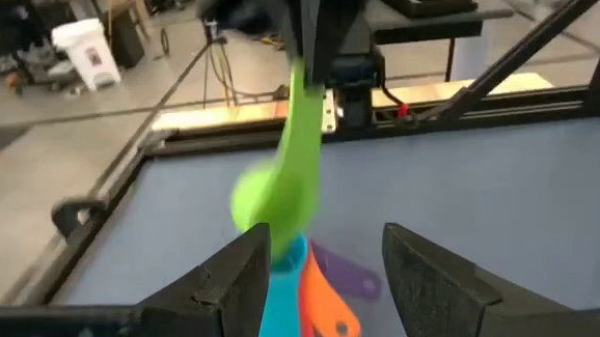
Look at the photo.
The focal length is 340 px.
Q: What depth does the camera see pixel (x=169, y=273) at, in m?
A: Estimated at 0.376 m.
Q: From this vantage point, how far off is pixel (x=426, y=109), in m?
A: About 0.561 m.
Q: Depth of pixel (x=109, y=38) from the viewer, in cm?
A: That's 360.7 cm.
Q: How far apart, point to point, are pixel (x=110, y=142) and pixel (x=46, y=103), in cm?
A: About 149.3 cm apart.
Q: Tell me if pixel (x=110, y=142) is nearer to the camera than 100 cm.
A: no
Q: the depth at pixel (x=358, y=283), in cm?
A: About 28.4 cm.
